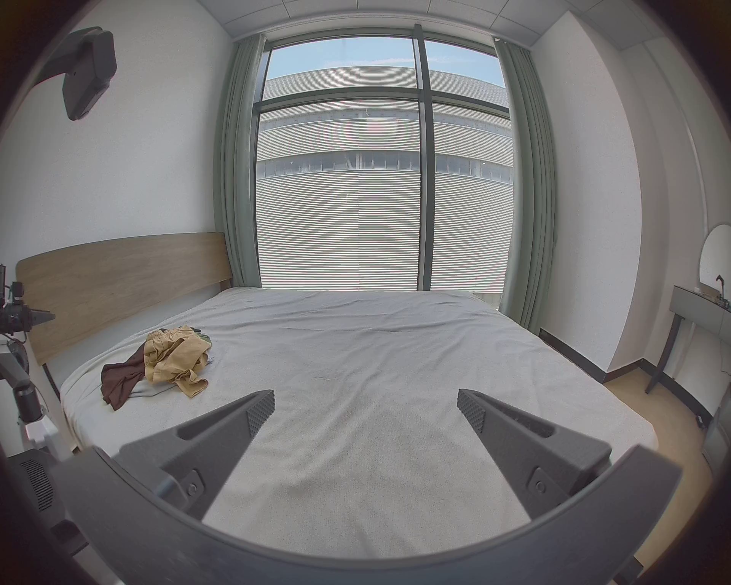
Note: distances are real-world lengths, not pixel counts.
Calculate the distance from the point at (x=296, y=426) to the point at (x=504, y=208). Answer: 1849mm
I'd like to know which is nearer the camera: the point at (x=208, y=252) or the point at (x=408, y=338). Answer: The point at (x=408, y=338)
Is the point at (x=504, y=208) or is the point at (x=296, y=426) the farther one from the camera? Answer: The point at (x=504, y=208)
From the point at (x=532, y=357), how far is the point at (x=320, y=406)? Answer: 748mm
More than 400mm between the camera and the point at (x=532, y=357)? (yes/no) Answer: Yes
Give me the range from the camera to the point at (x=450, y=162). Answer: 1262mm
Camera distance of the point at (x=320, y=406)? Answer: 433mm
